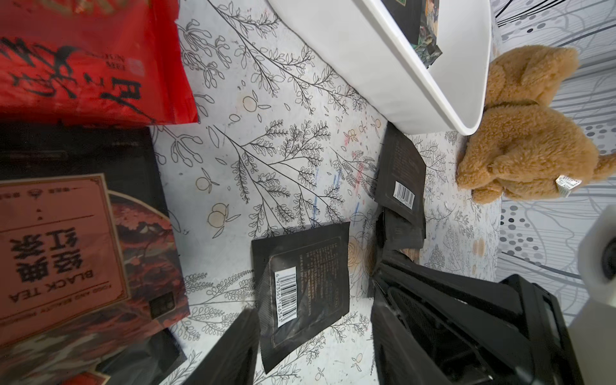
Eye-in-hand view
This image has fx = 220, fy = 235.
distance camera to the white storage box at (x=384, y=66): 14.8cm
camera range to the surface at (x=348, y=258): 19.7cm
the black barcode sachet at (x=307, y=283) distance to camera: 16.1cm
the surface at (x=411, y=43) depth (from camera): 17.8cm
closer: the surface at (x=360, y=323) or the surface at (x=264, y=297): the surface at (x=264, y=297)
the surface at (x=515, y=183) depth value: 32.3cm
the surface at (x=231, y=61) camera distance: 12.9cm
